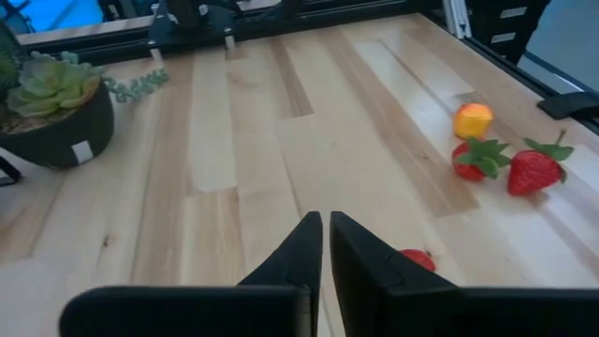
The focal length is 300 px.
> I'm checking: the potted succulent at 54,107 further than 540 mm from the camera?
no
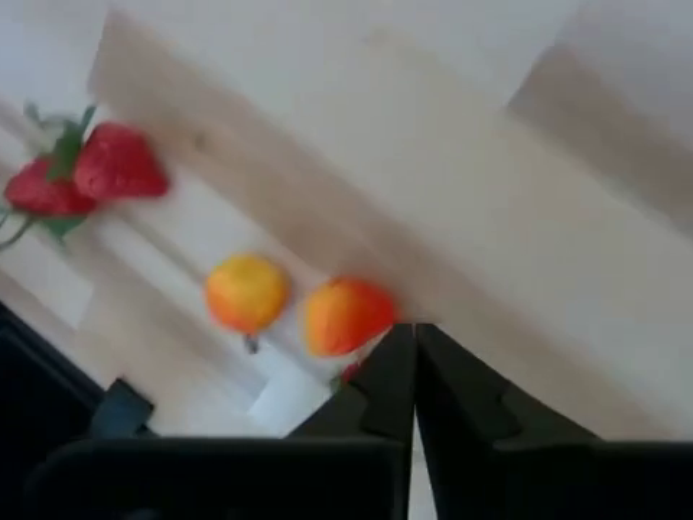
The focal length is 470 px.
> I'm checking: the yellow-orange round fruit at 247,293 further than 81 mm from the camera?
yes
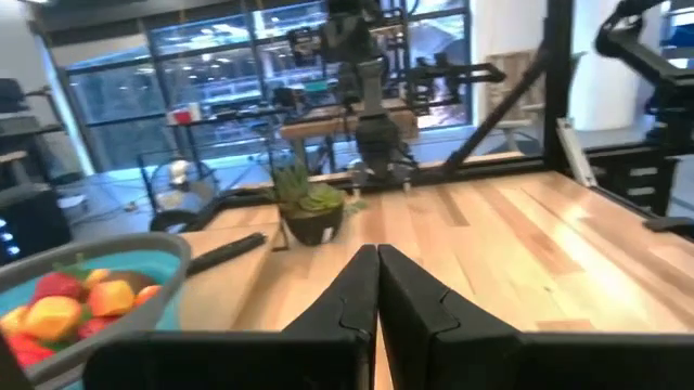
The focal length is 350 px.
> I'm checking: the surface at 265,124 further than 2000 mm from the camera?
yes
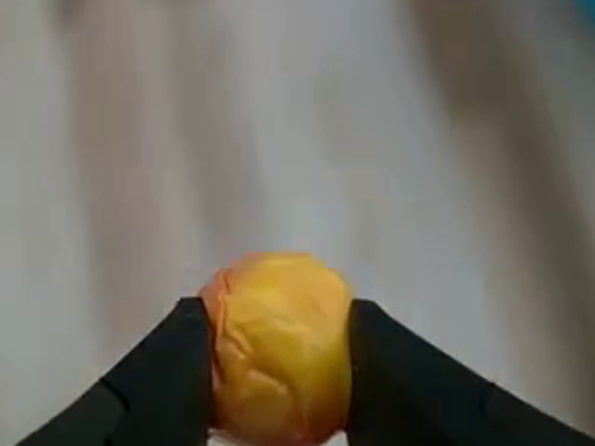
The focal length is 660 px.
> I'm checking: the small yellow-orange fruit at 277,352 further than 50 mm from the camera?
yes
